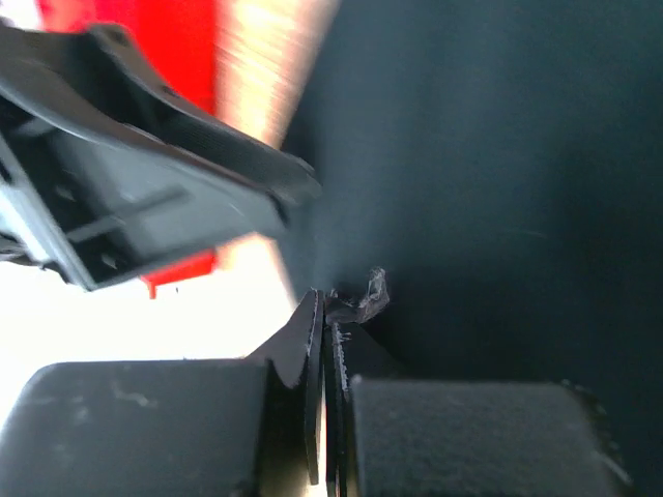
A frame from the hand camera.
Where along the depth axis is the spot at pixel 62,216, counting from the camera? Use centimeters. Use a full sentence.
From the lens, the spot at pixel 62,216 is about 14.8 cm away.
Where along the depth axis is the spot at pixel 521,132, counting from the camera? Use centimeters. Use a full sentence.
From the lens, the spot at pixel 521,132 is about 12.8 cm away.
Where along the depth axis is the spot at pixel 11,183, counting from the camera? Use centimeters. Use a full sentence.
From the lens, the spot at pixel 11,183 is about 14.7 cm away.
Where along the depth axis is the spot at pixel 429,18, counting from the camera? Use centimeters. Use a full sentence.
From the lens, the spot at pixel 429,18 is about 14.9 cm away.
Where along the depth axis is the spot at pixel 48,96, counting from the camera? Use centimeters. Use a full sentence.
From the lens, the spot at pixel 48,96 is about 13.6 cm away.
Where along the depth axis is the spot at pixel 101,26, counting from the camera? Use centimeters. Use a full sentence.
From the lens, the spot at pixel 101,26 is about 17.7 cm away.
